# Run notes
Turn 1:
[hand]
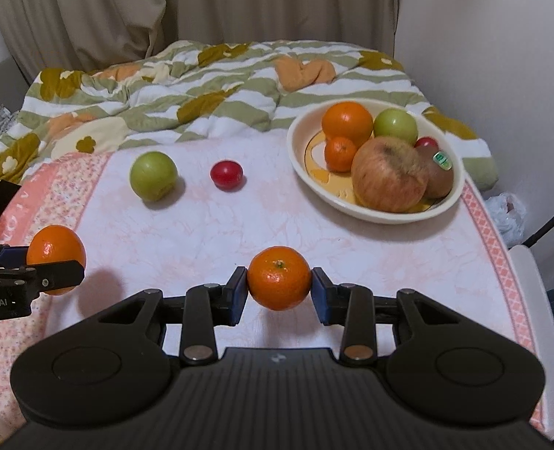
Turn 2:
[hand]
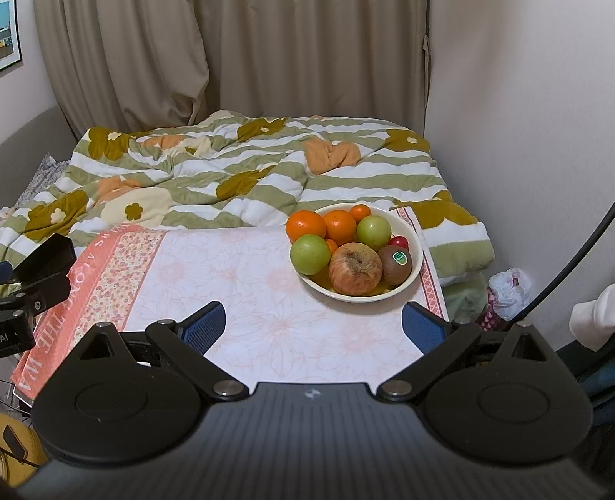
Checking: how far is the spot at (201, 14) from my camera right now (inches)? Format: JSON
{"value_in": 39.7}
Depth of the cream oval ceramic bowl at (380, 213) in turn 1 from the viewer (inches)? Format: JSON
{"value_in": 8.5}
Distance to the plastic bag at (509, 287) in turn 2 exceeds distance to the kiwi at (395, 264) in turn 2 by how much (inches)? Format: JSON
{"value_in": 12.1}
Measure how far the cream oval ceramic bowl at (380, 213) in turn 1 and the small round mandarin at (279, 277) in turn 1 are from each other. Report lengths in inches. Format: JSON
{"value_in": 5.0}
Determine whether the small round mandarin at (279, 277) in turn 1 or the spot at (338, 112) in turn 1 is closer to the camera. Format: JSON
{"value": "small round mandarin at (279, 277) in turn 1"}
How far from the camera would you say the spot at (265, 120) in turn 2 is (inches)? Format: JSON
{"value_in": 52.2}
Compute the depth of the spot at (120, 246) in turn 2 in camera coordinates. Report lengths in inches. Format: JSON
{"value_in": 19.1}
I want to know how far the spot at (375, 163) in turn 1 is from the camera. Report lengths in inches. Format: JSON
{"value_in": 8.3}
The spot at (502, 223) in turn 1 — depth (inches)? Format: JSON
{"value_in": 21.7}
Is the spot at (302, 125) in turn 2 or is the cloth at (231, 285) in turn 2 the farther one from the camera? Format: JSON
{"value": "spot at (302, 125) in turn 2"}
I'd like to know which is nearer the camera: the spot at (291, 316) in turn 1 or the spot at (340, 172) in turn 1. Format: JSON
{"value": "spot at (291, 316) in turn 1"}
